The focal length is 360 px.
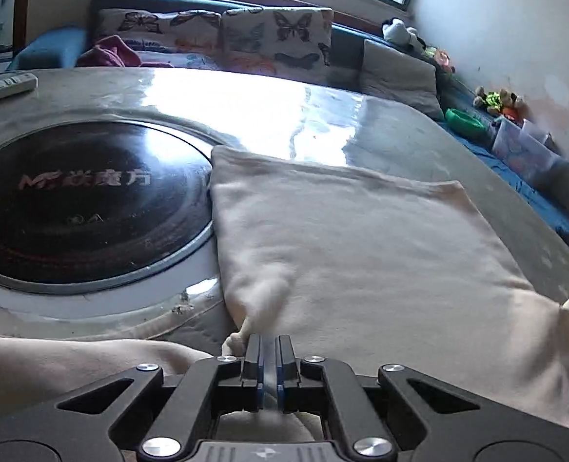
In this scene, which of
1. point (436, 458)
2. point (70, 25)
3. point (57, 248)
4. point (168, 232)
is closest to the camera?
point (436, 458)

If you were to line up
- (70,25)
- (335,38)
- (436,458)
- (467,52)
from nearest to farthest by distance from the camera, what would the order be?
(436,458) → (70,25) → (335,38) → (467,52)

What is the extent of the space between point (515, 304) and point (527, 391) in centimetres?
8.9

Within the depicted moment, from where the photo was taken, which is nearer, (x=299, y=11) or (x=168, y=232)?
(x=168, y=232)

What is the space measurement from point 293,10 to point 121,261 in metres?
1.909

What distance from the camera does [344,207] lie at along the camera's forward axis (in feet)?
0.972

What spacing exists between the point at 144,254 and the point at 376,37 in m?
2.461

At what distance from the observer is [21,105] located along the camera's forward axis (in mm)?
325

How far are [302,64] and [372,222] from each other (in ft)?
5.819

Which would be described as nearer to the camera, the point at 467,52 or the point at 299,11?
the point at 299,11

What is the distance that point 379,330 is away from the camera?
20.1cm

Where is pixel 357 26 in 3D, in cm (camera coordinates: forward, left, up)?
(241.1, -57.0, 157.0)

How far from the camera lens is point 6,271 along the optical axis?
16.7 centimetres

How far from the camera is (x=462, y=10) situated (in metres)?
2.204

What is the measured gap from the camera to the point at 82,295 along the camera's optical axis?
0.173 metres

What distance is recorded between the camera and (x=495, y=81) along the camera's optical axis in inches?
81.78

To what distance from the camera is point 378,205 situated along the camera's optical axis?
1.034 feet

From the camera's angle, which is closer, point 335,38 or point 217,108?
point 217,108

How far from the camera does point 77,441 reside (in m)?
0.052

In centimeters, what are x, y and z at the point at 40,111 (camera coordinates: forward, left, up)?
(32.3, 27.2, 14.1)

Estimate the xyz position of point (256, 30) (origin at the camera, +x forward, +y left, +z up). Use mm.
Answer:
(1661, 134, 1039)

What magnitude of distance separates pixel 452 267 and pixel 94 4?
1920 mm

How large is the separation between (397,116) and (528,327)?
478 mm
